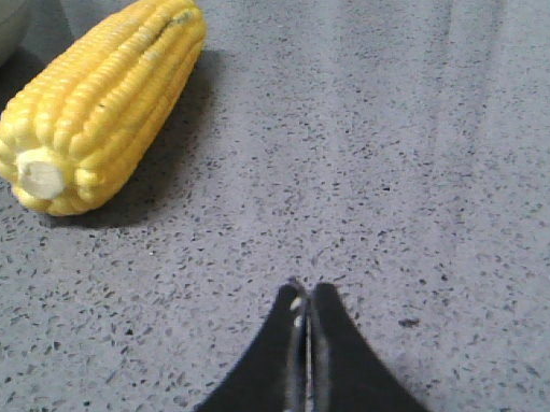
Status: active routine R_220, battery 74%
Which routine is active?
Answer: R_220
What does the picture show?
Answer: A yellow ear of corn, probably a toy, lies on a speckled grey surface in front of a dark gripper.
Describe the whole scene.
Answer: A speckled grey surface fills most of the view, with a yellow ear of corn at the upper left. Part of a rounded greyish object shows in the top left corner. Blurry dark gripper tips point up from the bottom edge.
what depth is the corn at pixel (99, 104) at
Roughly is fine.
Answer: Approximately 19 cm.
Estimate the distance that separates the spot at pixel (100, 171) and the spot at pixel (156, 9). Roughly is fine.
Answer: Approximately 11 cm.
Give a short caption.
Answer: Yellow corn on speckled grey surface
